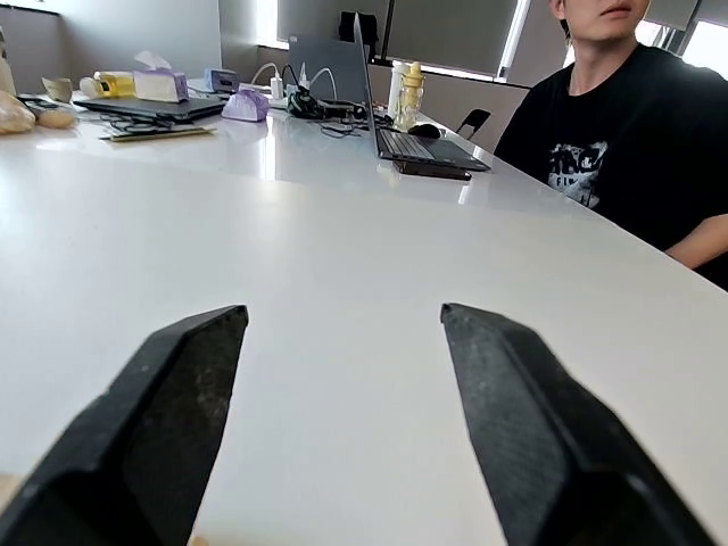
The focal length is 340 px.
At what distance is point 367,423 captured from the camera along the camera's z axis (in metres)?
0.165

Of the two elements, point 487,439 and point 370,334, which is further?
point 370,334

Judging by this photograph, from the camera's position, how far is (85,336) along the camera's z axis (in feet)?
0.614

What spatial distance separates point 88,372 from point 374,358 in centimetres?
14.5

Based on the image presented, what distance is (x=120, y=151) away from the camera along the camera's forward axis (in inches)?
18.01

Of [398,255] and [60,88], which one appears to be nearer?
[398,255]

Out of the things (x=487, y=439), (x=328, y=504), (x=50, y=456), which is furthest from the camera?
(x=328, y=504)

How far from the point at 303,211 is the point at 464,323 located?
313 millimetres

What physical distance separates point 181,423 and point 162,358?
13 millimetres

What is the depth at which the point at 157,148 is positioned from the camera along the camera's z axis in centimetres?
49.6

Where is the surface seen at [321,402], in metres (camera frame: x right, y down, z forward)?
(-0.018, 0.054, 0.172)

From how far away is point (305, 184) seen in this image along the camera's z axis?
44.4 cm

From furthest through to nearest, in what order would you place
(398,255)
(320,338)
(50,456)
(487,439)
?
(398,255), (320,338), (487,439), (50,456)

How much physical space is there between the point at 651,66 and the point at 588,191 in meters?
0.239

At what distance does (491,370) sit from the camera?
0.235 feet

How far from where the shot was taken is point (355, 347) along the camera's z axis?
20.8cm

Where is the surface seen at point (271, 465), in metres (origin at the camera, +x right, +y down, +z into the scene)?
(-0.035, 0.071, 0.142)

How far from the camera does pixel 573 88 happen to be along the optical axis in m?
0.739

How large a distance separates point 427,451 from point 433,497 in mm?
20

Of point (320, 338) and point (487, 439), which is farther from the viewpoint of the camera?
point (320, 338)

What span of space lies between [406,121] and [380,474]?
0.892 m

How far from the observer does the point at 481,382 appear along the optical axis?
0.077m

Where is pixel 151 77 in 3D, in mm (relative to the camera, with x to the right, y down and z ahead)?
(-439, -459, 736)
